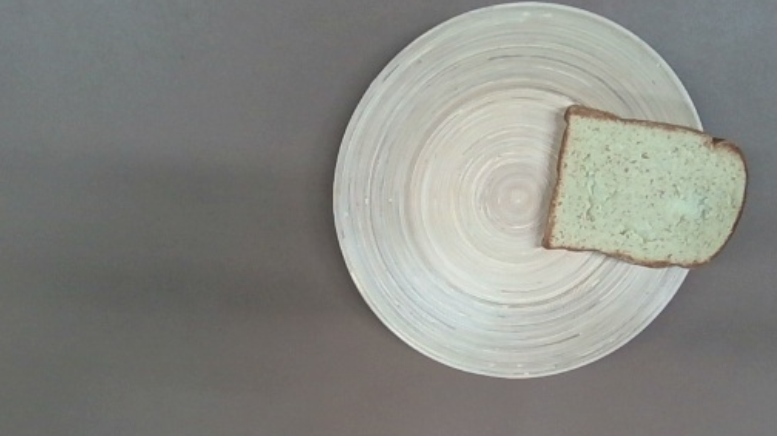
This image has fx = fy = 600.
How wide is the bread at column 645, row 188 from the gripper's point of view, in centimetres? Something like 13.9 cm.
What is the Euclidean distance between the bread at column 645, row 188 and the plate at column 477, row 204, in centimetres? My estimate is 13.5 cm.
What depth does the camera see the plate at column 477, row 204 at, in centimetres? It's 50.6 cm away.
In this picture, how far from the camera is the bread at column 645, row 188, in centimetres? Somewhere near 46.0 cm.
